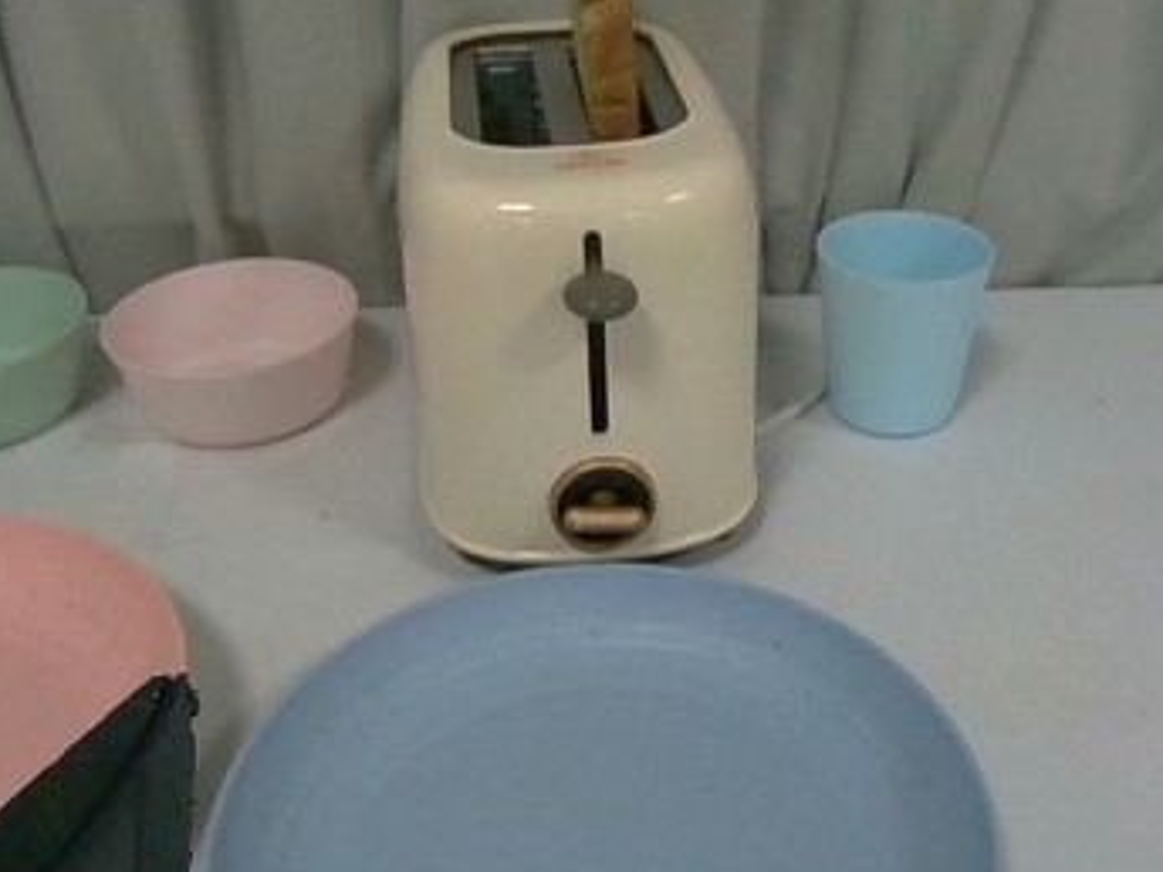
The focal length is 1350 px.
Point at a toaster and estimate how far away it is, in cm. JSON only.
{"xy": [583, 272], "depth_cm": 45.4}
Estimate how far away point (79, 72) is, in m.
0.64
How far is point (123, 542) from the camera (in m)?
0.55
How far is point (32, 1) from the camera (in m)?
0.62
